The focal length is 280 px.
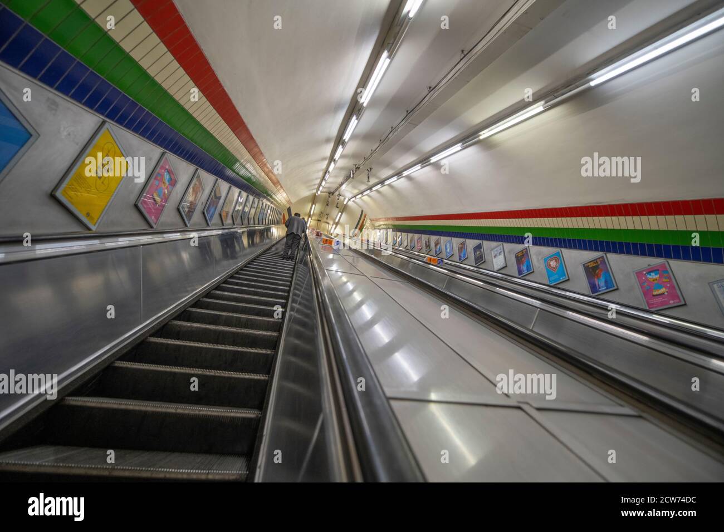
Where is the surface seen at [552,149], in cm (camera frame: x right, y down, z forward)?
(385, -235, 561)

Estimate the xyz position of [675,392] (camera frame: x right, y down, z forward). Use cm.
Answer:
(195, 79, 173)

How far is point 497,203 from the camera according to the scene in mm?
8117

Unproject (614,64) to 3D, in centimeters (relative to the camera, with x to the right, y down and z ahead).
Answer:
(326, -261, 358)

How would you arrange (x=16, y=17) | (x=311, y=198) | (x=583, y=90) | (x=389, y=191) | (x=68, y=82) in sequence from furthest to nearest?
1. (x=311, y=198)
2. (x=389, y=191)
3. (x=583, y=90)
4. (x=68, y=82)
5. (x=16, y=17)

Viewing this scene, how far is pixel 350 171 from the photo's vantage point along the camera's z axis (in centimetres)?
1509

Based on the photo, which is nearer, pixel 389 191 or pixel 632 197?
pixel 632 197

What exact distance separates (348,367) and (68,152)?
289 cm

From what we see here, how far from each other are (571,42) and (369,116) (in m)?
4.87

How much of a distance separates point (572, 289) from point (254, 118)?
7.80 metres

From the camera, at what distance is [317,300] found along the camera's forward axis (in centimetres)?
343

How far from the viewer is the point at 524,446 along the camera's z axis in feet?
3.79

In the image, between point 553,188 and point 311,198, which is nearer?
point 553,188

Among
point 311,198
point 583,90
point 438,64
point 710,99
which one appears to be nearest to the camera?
point 710,99

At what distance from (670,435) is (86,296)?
3.73 metres

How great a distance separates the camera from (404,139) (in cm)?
882

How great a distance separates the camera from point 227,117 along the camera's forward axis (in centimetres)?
525

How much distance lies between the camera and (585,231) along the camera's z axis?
574 centimetres

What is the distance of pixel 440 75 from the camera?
19.4 feet

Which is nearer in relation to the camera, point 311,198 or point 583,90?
point 583,90

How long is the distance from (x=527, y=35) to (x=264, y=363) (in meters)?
5.74

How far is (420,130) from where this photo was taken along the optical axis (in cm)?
796

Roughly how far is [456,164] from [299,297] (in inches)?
276
